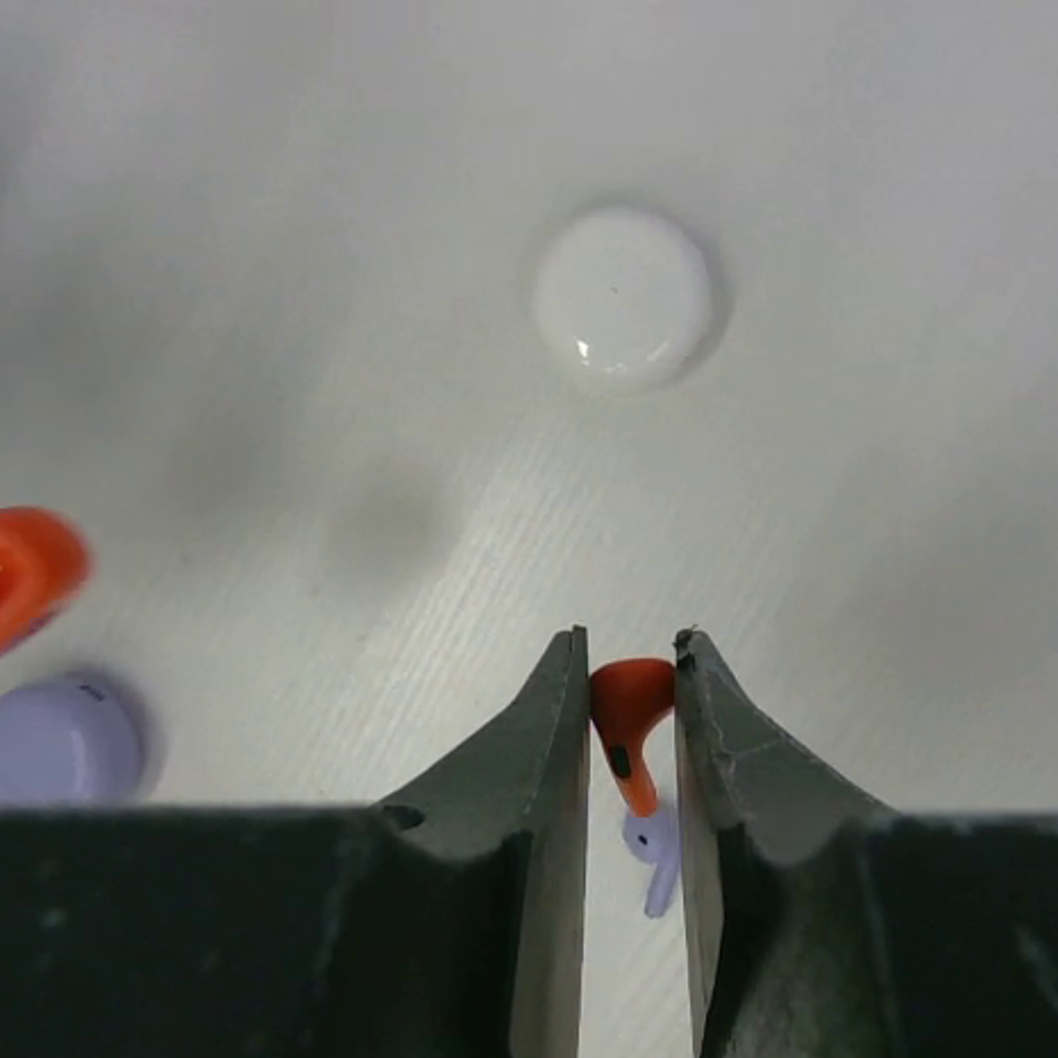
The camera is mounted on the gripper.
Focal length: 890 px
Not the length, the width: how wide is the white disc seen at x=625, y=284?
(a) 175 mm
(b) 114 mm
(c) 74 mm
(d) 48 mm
d
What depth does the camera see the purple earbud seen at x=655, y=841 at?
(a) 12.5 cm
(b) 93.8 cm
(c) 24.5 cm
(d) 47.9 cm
c
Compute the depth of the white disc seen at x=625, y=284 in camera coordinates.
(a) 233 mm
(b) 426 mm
a
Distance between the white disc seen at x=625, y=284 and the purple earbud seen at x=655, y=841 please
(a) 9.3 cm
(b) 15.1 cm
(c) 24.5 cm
b
